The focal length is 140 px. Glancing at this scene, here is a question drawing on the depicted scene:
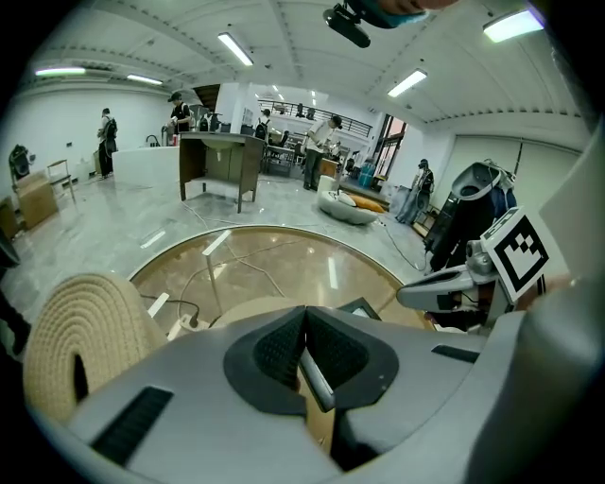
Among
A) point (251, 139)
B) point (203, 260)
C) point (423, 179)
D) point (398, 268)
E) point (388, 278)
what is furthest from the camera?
point (423, 179)

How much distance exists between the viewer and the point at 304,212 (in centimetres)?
186.8

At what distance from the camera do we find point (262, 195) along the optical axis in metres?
2.068

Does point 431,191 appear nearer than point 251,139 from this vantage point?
No

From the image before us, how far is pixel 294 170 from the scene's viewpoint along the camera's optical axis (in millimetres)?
4055

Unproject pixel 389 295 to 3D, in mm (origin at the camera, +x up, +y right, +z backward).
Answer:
(-160, 237, -343)

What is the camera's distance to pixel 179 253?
0.246m

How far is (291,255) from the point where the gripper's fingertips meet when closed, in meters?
0.294

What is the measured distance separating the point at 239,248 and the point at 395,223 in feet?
10.655

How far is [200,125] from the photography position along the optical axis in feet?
7.962

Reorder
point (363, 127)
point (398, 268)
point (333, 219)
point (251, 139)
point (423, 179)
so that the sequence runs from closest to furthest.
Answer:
point (251, 139), point (398, 268), point (333, 219), point (423, 179), point (363, 127)

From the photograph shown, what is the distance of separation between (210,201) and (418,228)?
12.666 feet

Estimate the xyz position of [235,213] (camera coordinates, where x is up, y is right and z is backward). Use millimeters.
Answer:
(252, -708, -1397)

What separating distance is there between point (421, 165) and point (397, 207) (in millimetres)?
1169

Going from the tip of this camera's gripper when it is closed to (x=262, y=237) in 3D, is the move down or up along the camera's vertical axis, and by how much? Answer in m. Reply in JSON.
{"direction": "up", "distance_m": 0.052}

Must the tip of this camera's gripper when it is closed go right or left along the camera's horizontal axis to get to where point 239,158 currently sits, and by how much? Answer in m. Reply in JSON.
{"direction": "left", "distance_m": 0.777}

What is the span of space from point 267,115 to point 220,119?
197.5cm

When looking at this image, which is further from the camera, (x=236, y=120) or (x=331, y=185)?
(x=236, y=120)

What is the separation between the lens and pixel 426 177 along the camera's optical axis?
2.364 m

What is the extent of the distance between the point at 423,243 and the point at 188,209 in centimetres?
356.2

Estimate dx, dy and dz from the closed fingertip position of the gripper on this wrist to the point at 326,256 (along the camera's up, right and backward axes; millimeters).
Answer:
(-4, 60, -308)

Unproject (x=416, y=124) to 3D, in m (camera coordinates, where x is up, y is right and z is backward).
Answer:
(3.189, 3.169, -2.737)

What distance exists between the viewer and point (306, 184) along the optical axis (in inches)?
126.15

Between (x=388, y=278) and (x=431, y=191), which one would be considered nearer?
(x=388, y=278)

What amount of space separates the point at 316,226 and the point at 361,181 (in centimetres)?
463.0

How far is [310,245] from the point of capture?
423mm

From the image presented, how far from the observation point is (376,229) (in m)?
2.089
